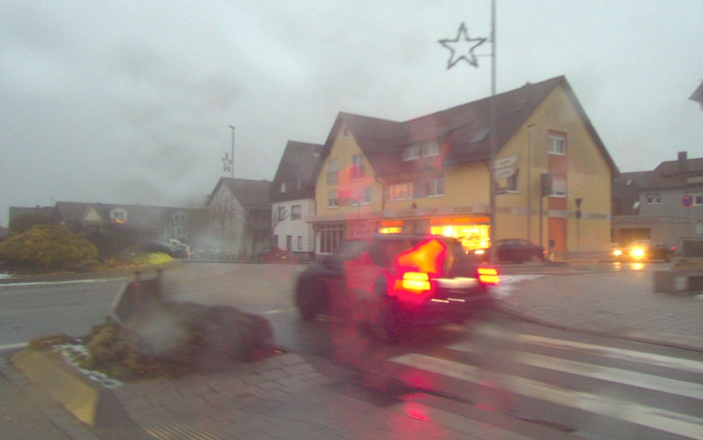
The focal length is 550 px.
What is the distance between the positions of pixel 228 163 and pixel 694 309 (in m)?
29.7

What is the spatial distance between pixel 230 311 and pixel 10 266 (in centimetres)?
894

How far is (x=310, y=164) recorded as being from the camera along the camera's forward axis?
59.8 meters

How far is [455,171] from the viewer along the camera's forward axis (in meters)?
35.9

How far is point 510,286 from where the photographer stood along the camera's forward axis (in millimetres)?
7148

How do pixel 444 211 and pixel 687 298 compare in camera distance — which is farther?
pixel 444 211

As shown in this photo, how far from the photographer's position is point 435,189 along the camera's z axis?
37.8 m

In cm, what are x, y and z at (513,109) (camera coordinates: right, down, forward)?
(1119, -740, 3718)

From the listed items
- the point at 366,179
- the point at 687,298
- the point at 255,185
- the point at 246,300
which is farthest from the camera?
the point at 255,185

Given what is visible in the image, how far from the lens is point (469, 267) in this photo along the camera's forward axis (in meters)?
6.89

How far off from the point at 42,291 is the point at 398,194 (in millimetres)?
30422

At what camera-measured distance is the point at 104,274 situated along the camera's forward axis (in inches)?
647

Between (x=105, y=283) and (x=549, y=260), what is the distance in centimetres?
2002

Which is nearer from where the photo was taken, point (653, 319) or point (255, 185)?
point (653, 319)

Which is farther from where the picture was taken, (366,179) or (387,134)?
(387,134)

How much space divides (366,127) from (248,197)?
2717 cm

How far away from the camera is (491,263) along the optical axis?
7015mm

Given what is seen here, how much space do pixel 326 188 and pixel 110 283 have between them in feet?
119

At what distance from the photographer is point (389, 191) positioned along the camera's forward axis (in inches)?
1689

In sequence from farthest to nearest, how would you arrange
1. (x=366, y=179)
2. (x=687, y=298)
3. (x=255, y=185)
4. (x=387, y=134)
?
(x=255, y=185) → (x=387, y=134) → (x=366, y=179) → (x=687, y=298)

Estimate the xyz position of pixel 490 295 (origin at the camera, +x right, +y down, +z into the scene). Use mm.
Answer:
(1776, 928, 6911)

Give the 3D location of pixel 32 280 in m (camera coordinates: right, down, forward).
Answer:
(-8.12, 1.50, 15.00)

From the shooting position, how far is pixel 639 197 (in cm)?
5445
